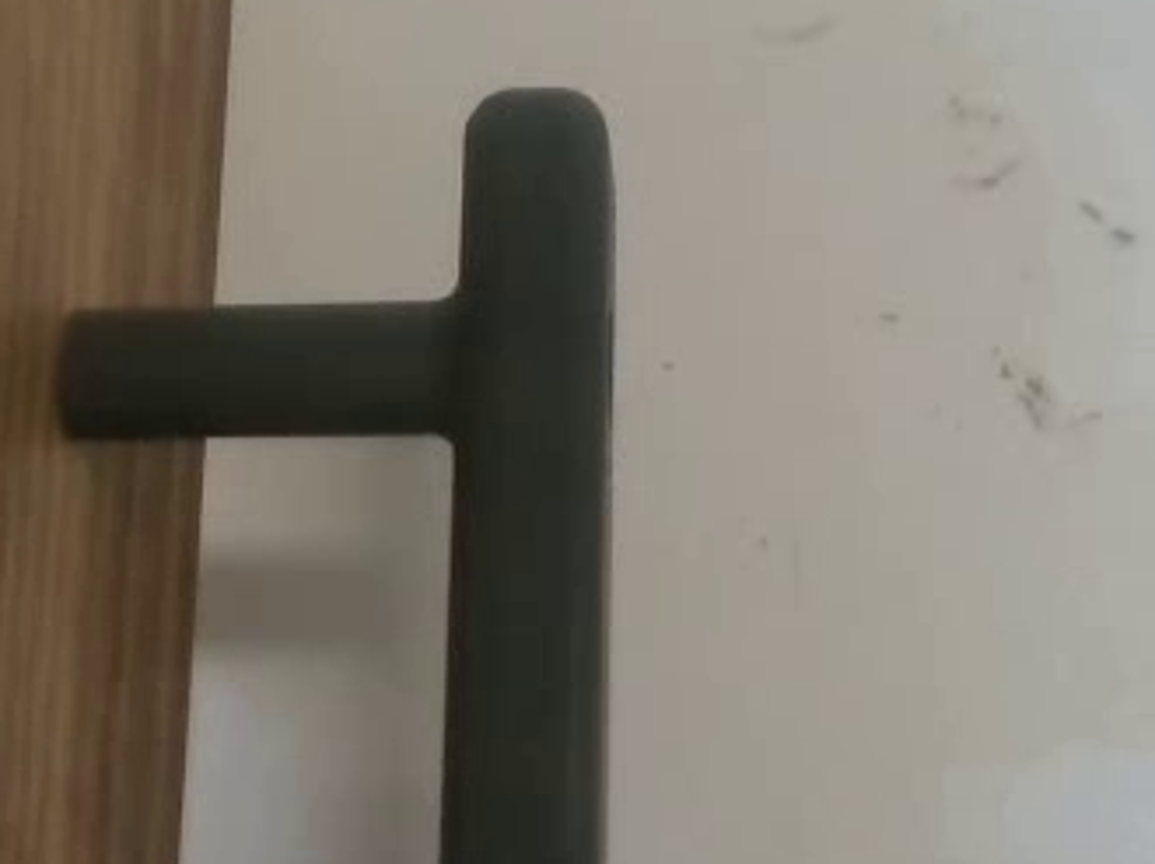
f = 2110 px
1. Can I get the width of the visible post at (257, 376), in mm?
13 millimetres.
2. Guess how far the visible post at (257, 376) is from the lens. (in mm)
209 millimetres.
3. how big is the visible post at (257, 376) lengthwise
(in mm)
40 millimetres.
